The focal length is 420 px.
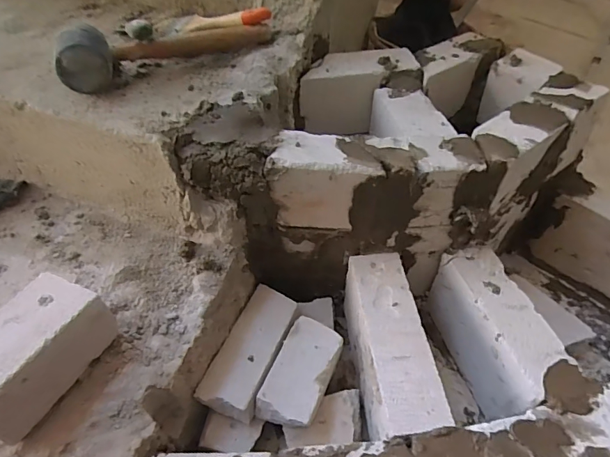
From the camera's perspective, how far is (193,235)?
0.61 metres

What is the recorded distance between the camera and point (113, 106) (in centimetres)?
55.3

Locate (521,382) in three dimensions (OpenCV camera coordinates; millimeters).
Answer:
(268, 190, 523)

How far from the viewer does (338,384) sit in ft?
2.11

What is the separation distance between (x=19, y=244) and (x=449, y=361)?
67.8 cm

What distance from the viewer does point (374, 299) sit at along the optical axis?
57.6cm

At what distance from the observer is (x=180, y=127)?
1.715 ft

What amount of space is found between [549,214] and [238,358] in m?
0.59

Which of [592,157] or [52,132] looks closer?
[52,132]

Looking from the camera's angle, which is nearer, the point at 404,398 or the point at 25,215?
the point at 404,398

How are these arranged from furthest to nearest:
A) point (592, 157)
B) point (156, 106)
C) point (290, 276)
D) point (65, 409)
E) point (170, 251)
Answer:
point (592, 157) > point (290, 276) > point (170, 251) > point (156, 106) > point (65, 409)

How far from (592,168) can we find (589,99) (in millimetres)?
485

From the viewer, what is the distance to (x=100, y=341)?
1.613 feet

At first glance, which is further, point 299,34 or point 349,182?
point 299,34

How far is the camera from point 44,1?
77.3cm

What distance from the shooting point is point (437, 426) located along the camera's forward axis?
47.2cm

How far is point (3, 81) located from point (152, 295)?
1.208 ft

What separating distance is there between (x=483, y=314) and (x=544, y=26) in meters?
1.44

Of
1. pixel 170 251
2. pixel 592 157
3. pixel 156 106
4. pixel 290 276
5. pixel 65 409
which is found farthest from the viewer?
pixel 592 157

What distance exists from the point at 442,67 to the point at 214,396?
601mm

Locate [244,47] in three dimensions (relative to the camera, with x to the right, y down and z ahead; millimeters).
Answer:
(-93, -276, 645)

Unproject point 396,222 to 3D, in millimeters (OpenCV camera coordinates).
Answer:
(128, -8, 592)

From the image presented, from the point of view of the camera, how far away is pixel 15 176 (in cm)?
67.9
